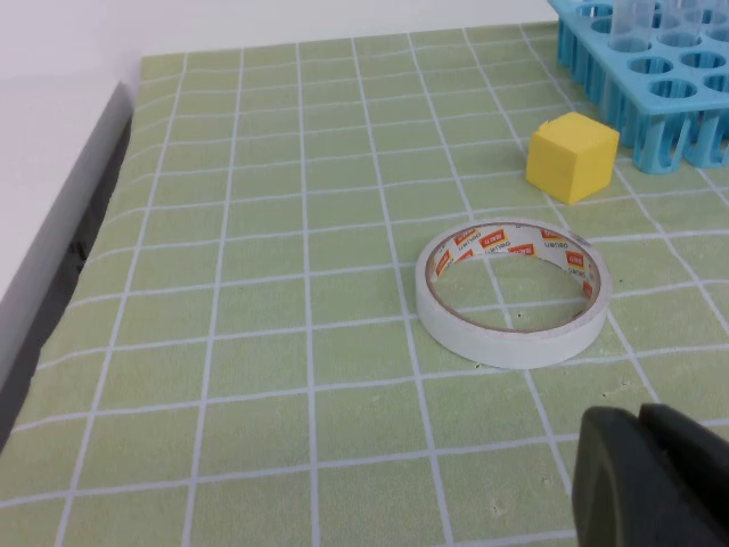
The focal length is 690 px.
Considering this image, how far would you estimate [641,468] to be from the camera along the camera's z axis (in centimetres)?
9.1

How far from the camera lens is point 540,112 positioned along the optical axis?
20.66 inches

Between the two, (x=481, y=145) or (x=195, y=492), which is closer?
(x=195, y=492)

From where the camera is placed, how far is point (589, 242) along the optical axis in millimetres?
398

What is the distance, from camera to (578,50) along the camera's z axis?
0.54 m

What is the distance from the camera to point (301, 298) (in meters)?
0.38

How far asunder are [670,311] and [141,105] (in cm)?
43.9

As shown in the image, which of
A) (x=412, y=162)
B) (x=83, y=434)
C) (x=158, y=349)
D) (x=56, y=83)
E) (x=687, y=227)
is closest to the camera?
(x=83, y=434)

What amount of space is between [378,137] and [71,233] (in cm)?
23.6

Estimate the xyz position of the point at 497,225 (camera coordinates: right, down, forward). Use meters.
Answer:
(0.073, -0.031, 0.386)

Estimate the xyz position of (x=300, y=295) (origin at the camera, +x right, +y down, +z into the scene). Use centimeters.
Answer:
(-3.6, 0.9, 37.7)

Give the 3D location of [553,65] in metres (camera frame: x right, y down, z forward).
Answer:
(0.158, -0.181, 0.588)

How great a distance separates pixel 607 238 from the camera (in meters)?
0.40

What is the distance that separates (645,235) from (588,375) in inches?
4.71

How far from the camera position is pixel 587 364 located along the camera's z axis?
32.6 cm

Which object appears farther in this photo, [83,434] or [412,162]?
[412,162]

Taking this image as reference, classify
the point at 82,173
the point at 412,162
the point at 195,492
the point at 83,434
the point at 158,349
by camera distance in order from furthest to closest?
the point at 82,173, the point at 412,162, the point at 158,349, the point at 83,434, the point at 195,492

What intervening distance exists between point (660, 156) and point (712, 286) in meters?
0.12

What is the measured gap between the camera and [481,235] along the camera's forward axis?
387 millimetres

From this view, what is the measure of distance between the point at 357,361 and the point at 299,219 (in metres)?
0.13

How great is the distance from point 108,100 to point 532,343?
1.559ft

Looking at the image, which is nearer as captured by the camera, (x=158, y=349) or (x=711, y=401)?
(x=711, y=401)

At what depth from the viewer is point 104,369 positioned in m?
0.34
